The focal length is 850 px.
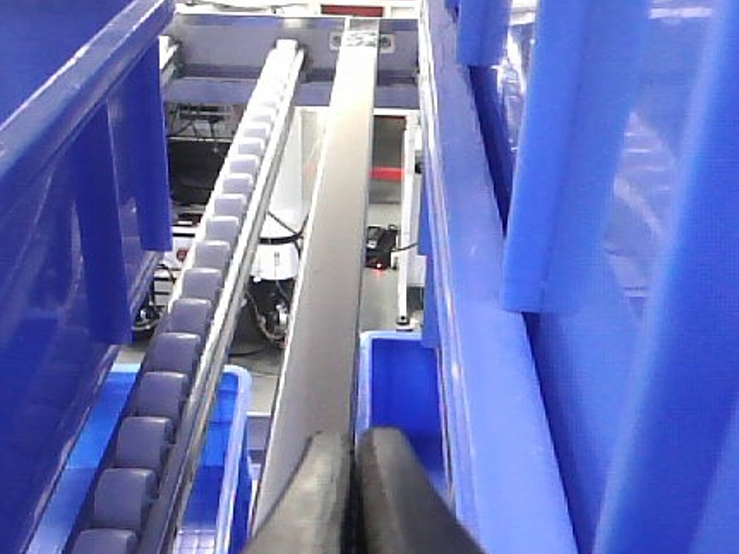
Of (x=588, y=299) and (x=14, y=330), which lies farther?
(x=14, y=330)

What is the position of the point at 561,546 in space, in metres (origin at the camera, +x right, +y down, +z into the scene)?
(0.032, 0.045, 0.141)

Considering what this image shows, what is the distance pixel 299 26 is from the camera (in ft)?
3.251

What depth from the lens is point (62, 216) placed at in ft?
1.241

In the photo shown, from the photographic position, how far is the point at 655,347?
4.27 inches

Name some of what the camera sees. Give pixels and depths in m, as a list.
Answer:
- roller conveyor [175,397]: 0.394 m
- metal rail [328,256]: 0.592 m

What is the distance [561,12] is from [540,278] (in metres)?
0.064

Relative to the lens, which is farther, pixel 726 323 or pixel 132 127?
pixel 132 127

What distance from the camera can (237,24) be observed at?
0.999 metres

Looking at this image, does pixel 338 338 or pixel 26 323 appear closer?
pixel 26 323

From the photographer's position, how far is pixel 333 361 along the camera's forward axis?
1.579ft

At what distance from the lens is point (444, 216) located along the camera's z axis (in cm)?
28.9

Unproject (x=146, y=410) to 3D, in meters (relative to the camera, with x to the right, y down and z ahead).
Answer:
(-0.102, 0.062, 0.387)

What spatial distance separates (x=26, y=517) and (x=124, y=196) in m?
0.178

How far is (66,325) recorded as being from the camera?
402 millimetres

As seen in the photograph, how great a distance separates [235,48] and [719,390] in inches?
37.84

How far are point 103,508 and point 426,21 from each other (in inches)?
12.84

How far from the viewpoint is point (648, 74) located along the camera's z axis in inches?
7.49
